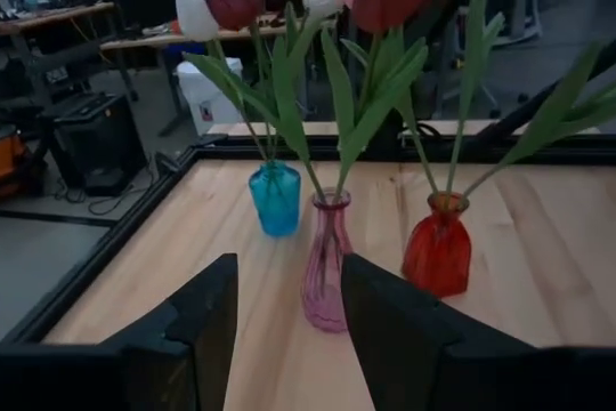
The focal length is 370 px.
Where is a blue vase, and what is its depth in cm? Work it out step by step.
Pixel: (275, 180)
Opposite edges: (274, 161), (274, 235)
Size in pixels = 235 - 161 = 74 px
True size: about 10.3 cm
Depth = focal length * true size / size in pixels = 370 * 10.3 / 74 = 51.5 cm
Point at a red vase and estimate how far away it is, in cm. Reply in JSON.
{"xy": [435, 268], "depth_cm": 37.0}
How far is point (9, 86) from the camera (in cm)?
338.4
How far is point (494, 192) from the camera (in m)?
0.538
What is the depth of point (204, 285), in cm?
8.2
